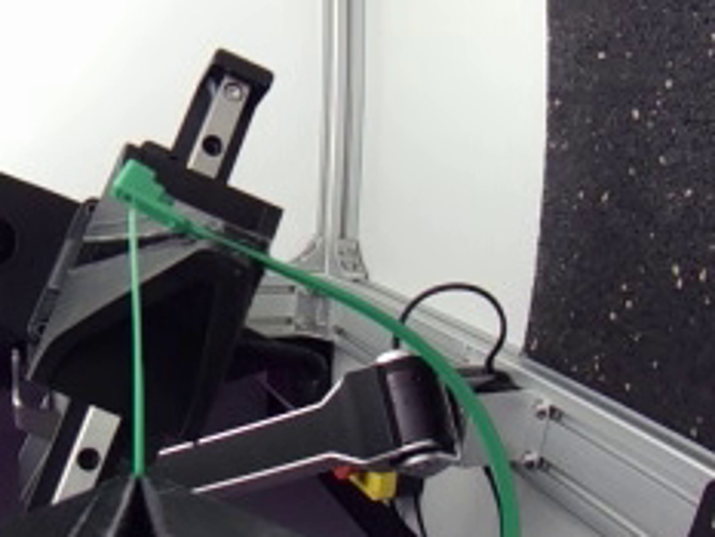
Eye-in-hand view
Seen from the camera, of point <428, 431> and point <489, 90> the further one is point <489, 90>.
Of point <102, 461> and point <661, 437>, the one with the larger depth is point <661, 437>.
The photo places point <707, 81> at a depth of 389 millimeters.
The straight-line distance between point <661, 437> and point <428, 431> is 164 millimeters.
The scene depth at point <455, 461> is 498 millimeters.
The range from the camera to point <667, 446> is 395 millimeters.
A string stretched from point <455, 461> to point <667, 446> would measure 164 millimeters.
